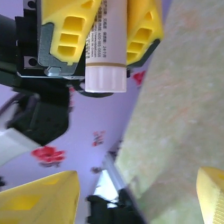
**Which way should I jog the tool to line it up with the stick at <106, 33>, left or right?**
left

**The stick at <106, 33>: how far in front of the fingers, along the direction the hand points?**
about 4.9 cm

